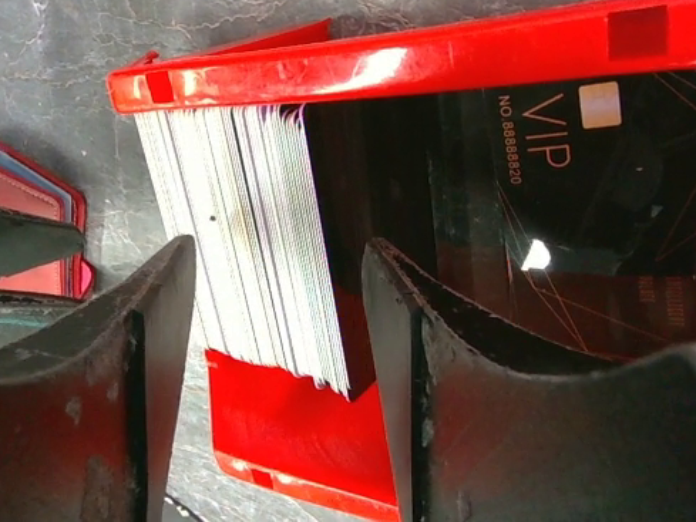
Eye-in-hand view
**Question:** Q: lateral offset of the wallet from the end effector's fingertips. Use a full sentence.
**Answer:** Measured left/right from the fingertips, the wallet sits 139 mm to the left.

